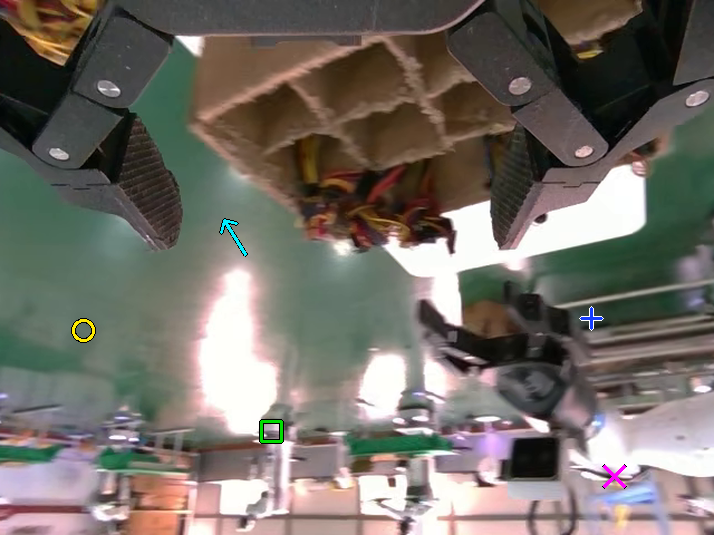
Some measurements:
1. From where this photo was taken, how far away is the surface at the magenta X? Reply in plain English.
Roughly 0.58m from the viewpoint.
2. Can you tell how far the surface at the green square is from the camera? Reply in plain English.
Depth: 7.24m.
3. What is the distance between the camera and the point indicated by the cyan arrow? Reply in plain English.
2.57m, roughly.
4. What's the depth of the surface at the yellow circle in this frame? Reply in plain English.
Somewhere near 4.01m.
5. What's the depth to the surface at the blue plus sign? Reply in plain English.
About 3.61m from the camera.
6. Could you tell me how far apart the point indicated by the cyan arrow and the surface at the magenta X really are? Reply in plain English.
The distance is about 2.29m.
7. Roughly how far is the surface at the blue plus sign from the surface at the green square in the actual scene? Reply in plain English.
That's roughly 5.15m.
